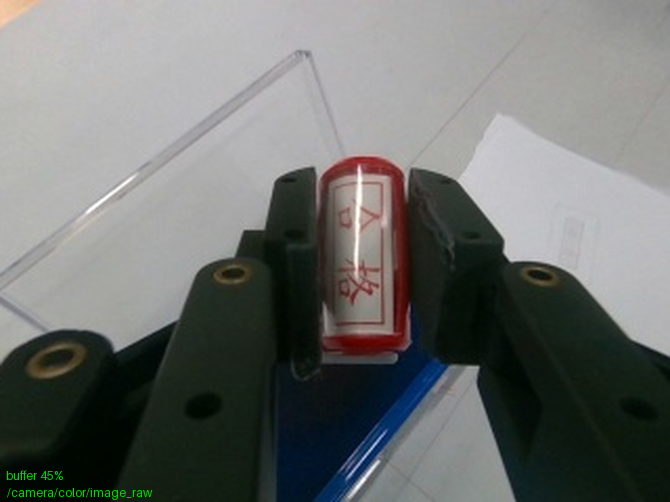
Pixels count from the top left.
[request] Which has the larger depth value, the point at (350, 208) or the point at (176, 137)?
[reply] the point at (176, 137)
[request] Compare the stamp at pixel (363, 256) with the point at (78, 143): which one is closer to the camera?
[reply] the stamp at pixel (363, 256)
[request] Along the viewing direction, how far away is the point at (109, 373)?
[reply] 6.3cm
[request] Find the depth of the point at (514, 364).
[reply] 7.5cm
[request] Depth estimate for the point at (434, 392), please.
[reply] 20.7cm
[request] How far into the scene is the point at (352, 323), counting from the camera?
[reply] 10.3cm
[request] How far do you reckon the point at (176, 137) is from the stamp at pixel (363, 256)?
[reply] 21.1cm
